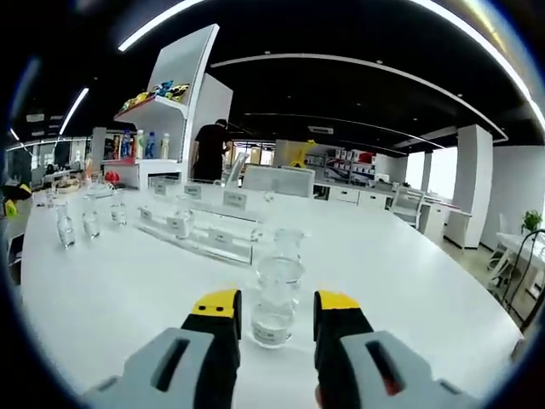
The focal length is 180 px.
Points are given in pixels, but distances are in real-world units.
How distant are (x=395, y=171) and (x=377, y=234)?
19.750 ft

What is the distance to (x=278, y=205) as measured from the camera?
79.4 centimetres

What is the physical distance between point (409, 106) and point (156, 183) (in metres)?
4.285

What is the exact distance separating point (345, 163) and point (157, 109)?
5.829 m

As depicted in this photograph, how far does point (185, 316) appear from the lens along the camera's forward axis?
6.17 inches

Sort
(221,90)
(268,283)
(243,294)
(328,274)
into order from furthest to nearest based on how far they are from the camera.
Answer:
1. (221,90)
2. (328,274)
3. (243,294)
4. (268,283)

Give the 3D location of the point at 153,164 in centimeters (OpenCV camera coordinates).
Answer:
(-71.7, -23.3, 82.1)

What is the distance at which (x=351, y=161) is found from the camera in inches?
224.43

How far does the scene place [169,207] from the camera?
0.348 meters

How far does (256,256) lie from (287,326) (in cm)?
20.0

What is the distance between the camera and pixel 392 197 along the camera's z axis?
217.0 cm

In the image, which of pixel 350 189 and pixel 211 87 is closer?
pixel 350 189

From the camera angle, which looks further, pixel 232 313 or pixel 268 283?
pixel 268 283

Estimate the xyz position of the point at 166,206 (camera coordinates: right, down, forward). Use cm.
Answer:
(-25.8, 0.4, 35.1)

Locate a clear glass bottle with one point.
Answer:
[278,290]

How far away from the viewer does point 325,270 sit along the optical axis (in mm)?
303

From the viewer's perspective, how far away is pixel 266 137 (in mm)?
5701

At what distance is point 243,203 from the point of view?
1.095 ft

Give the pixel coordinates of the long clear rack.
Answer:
(209, 228)
